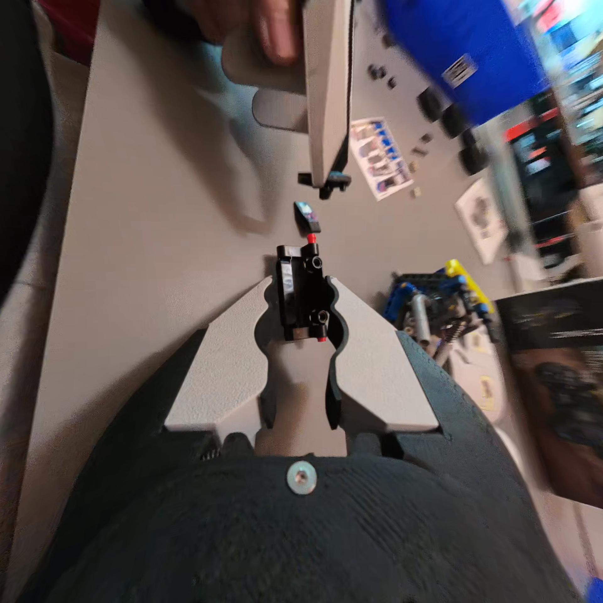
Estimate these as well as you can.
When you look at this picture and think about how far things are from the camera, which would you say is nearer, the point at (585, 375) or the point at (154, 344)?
the point at (154, 344)
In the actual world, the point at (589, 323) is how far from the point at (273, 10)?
39.6 centimeters
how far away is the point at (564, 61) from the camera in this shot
382.1 centimeters
